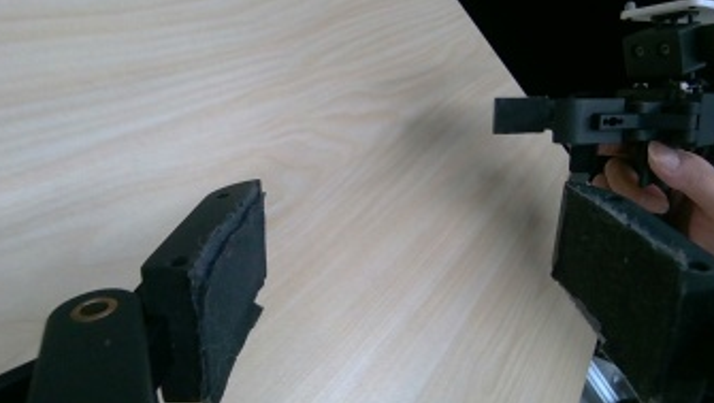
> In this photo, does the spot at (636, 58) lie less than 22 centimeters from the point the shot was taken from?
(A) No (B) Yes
A
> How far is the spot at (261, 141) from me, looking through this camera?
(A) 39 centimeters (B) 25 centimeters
B
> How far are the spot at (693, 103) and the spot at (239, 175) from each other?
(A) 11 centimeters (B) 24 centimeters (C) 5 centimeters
B
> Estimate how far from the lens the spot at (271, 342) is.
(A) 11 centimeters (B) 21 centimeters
B
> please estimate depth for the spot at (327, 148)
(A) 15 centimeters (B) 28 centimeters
B
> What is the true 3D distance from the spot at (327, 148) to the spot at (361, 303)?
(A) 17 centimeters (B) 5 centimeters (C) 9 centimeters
C
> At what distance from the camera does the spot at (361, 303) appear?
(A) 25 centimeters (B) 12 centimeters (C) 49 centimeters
A
